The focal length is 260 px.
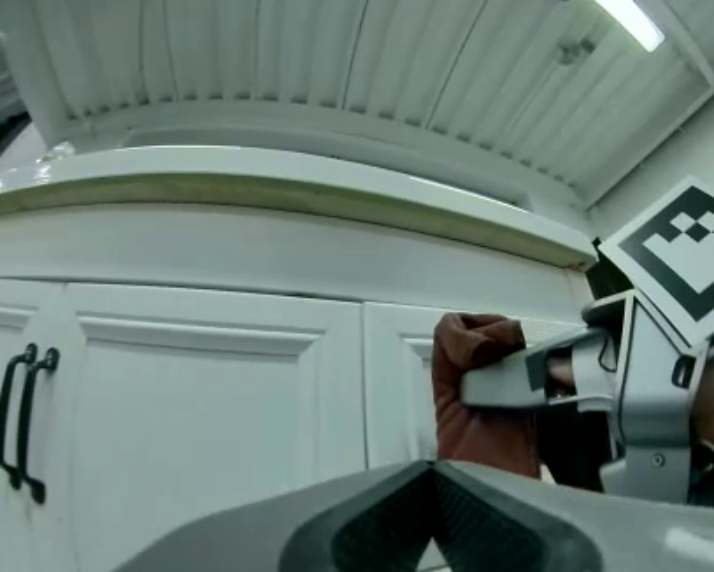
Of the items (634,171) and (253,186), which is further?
(634,171)

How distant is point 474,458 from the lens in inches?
5.15

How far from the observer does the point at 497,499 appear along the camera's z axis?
5.6cm

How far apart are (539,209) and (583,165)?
85.5cm

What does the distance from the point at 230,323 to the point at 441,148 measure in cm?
247.5

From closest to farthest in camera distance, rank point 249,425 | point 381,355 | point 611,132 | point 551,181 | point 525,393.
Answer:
point 525,393
point 249,425
point 381,355
point 611,132
point 551,181

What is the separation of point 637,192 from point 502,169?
4.649 feet

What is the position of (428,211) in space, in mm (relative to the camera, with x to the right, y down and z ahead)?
(74, -81, 274)

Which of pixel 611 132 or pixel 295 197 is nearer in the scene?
pixel 295 197

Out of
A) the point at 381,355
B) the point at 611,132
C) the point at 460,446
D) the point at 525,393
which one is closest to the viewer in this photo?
the point at 525,393

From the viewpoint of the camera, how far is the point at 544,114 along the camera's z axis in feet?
5.752

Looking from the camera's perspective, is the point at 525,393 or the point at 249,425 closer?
the point at 525,393

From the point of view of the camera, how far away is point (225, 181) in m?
0.254

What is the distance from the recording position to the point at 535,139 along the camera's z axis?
1972 millimetres

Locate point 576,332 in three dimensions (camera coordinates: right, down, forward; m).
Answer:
(0.103, 0.020, 0.096)

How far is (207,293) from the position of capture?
0.223 meters

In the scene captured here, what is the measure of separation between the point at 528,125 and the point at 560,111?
30.6 cm

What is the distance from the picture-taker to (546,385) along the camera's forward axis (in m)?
0.105

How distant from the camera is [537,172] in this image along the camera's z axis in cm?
227.0

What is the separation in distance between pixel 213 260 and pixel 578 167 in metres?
3.202

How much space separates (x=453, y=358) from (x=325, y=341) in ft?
0.357

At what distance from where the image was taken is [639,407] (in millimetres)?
53

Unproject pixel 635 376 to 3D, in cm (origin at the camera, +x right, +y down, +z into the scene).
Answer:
(10.1, 3.0, 5.9)
